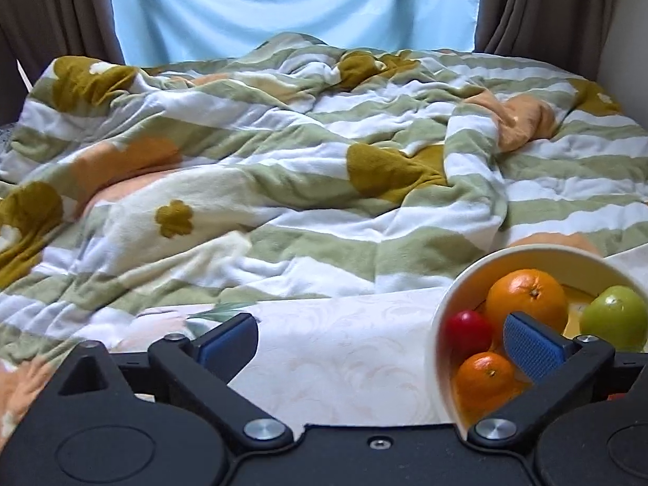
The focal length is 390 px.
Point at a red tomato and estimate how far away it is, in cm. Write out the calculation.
Pixel: (466, 331)
Edges: (446, 340), (490, 325)
Size in pixels = sqrt((490 - 446)**2 + (340 - 325)**2) = 46 px
Actual size ~ 3.0 cm
Depth = focal length * actual size / size in pixels = 390 * 3.0 / 46 = 25.4 cm
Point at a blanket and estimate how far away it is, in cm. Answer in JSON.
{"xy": [302, 167], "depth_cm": 62.5}
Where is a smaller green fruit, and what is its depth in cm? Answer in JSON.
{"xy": [615, 316], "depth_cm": 21.9}
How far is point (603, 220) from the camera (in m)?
0.56
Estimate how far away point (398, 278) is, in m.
0.47
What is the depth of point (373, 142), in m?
0.76
